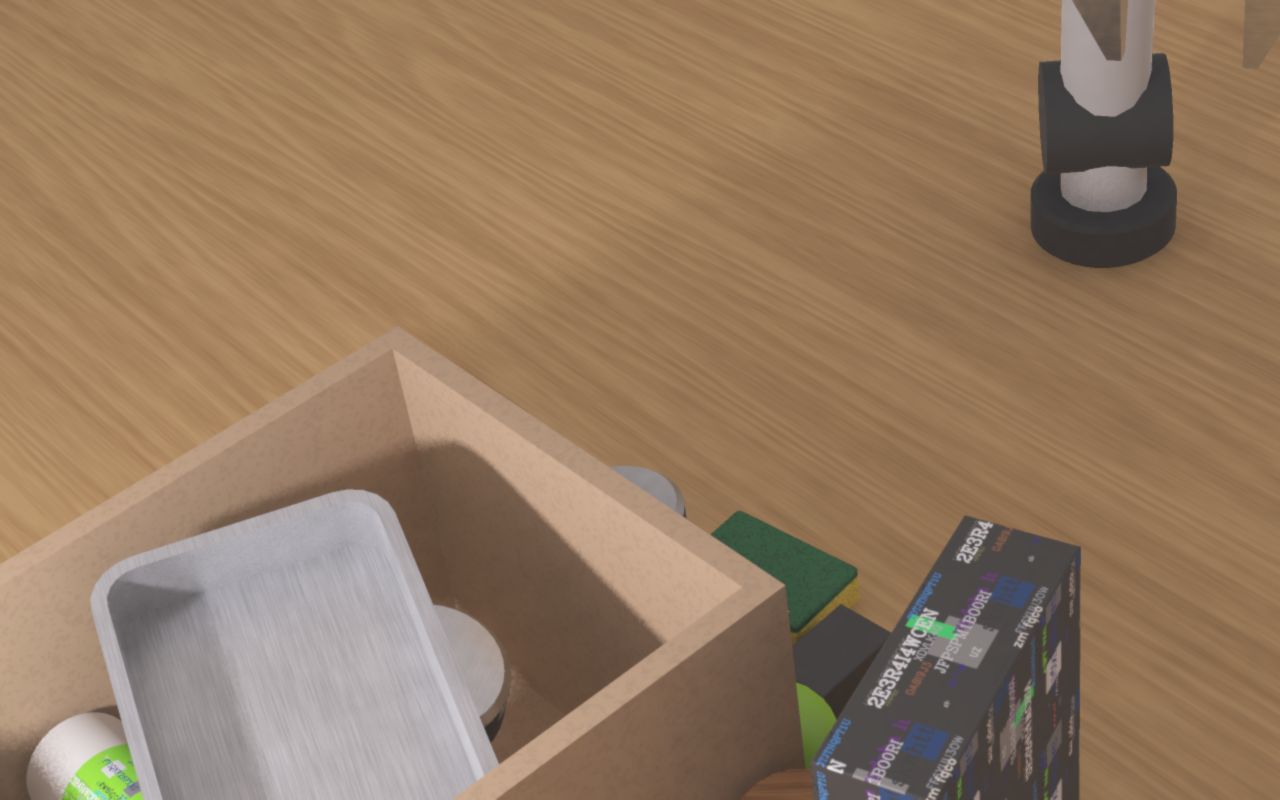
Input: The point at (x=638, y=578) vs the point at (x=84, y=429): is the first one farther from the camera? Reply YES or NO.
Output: NO
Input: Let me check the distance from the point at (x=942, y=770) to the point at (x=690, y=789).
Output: Close to 0.167 m.
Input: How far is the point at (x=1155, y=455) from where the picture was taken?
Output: Somewhere near 1.375 m.
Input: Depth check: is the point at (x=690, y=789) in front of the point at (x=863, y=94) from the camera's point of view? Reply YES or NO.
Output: YES
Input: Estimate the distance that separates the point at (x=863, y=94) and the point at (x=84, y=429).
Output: Close to 0.646 m.
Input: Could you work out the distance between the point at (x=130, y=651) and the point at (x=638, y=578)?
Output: Around 0.253 m.
